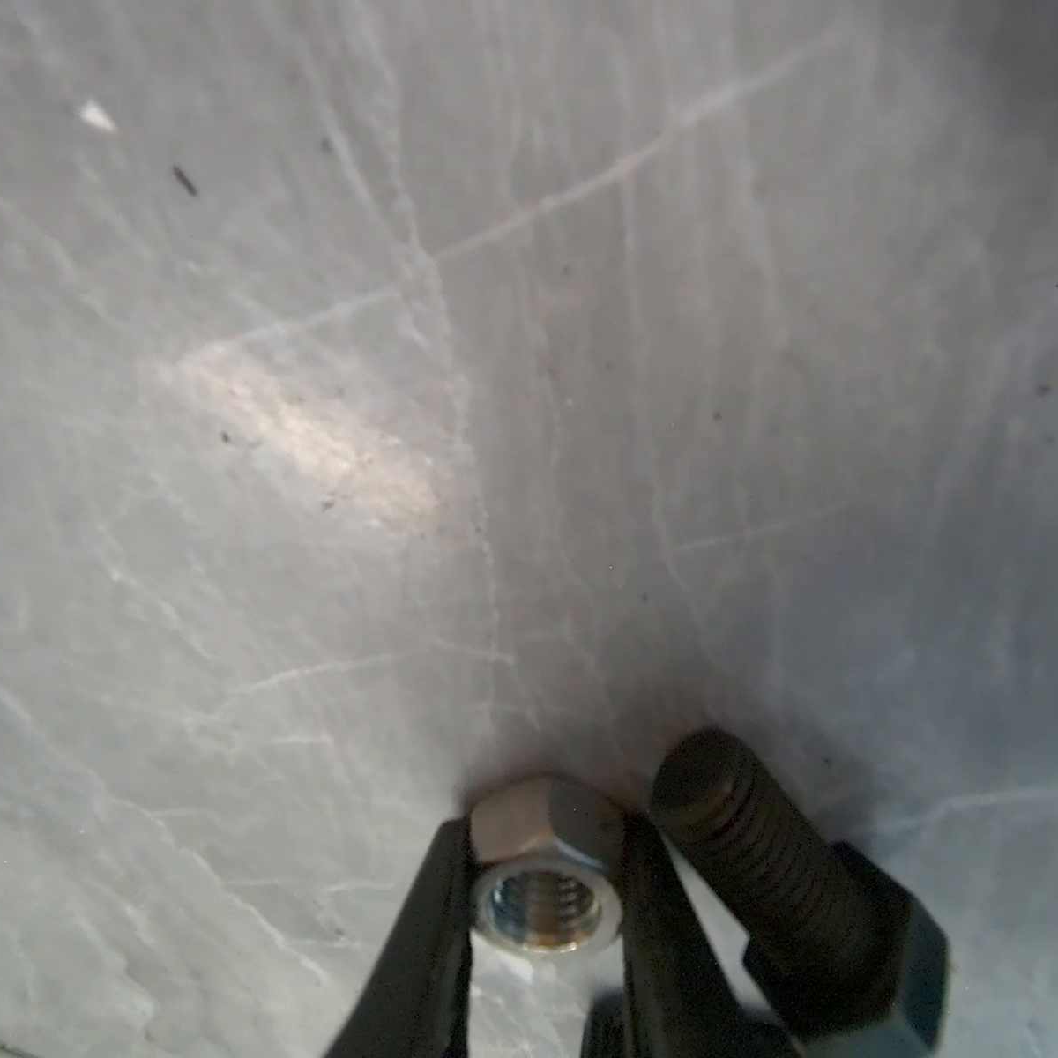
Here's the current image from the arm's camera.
Imagine arms parked at each side of the frame. Which arm, right or left, would need to stretch more to reach the black bolt at <805, 909>? Left.
Using only one horizontal arrow key, which one, left or right, walks a crosshair from the silver nut at <546, 828> onto the black bolt at <805, 909>? Right.
